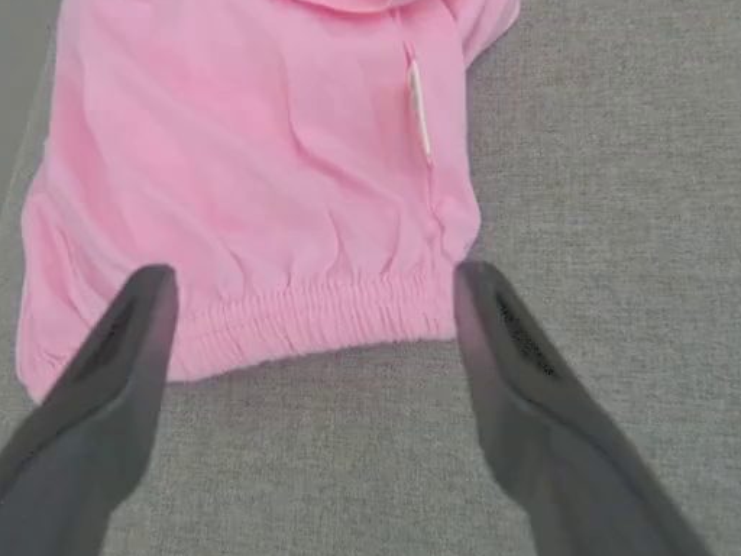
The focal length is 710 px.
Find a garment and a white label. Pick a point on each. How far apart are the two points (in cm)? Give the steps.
Garment: at (245, 131), depth ≈ 20.0 cm
White label: at (418, 107), depth ≈ 19.6 cm
Difference across the image ≈ 4.9 cm
Depth difference = 20.0 − 19.6 = 0.4 cm
Distance = √(difference across the image² + depth difference²) = √(4.9² + 0.4²) = 4.9 cm
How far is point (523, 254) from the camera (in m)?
0.215
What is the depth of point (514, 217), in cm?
21.9
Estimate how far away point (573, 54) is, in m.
0.234
